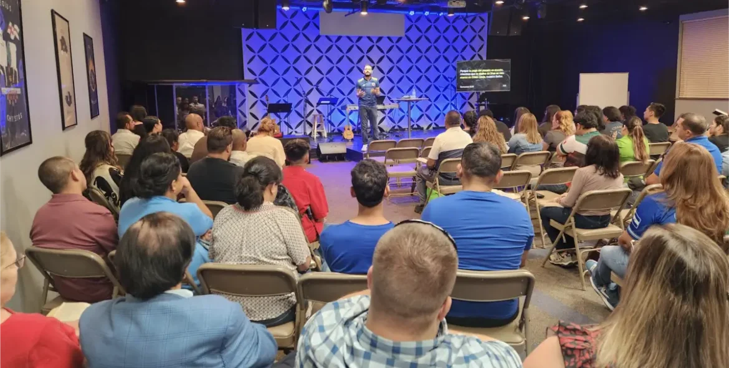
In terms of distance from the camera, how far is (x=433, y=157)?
596 centimetres

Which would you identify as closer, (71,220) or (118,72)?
(71,220)

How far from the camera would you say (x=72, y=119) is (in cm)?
554

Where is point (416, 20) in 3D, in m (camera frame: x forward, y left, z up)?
(13.95, -1.38, 4.33)

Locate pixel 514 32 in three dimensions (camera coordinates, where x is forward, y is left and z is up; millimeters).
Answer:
(12531, -3579, 3594)

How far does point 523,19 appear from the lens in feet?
41.0

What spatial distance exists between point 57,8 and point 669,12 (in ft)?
38.8

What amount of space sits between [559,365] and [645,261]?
1.18ft

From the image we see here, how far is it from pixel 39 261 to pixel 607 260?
3100mm

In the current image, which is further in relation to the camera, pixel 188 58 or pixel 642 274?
pixel 188 58

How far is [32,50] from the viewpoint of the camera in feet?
13.5

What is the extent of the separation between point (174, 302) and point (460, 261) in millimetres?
1443

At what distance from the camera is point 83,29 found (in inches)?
265

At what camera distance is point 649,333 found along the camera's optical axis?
1.31m

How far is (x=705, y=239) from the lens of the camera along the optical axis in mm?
1395

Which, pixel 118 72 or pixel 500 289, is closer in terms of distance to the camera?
pixel 500 289

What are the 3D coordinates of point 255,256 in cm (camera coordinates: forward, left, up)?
(254, 52, -35)

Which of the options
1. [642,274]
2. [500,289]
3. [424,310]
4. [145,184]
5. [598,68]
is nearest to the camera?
[424,310]

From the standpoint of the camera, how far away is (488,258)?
257 centimetres

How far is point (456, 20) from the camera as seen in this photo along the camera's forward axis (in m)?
14.4

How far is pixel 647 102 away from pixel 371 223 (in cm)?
1208

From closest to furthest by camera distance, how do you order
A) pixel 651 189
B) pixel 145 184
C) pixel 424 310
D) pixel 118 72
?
pixel 424 310
pixel 145 184
pixel 651 189
pixel 118 72

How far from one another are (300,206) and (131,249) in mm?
2334
